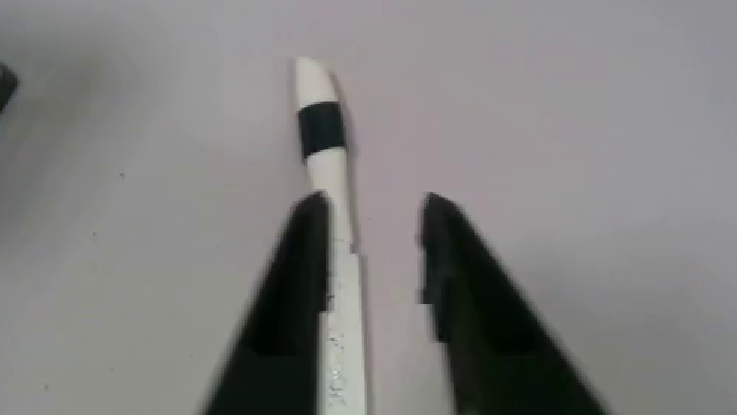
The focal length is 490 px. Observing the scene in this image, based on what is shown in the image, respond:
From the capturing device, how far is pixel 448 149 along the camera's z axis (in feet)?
0.775

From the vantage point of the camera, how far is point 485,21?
253mm

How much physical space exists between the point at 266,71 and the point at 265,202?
0.230ft

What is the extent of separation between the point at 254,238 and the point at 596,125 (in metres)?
0.168

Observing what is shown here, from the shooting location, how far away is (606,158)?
0.755ft

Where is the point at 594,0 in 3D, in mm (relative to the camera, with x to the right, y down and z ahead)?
(112, -103, 253)

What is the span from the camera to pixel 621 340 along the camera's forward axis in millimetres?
210

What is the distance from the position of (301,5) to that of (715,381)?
0.844 feet

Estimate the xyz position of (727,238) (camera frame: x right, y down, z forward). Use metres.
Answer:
(0.154, 0.013, 0.220)

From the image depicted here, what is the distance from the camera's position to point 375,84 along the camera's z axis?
0.247 meters

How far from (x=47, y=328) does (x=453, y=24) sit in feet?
0.817

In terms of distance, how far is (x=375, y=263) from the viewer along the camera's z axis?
225 mm

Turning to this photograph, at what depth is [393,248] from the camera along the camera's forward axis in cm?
22.6

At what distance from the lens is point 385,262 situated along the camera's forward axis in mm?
225
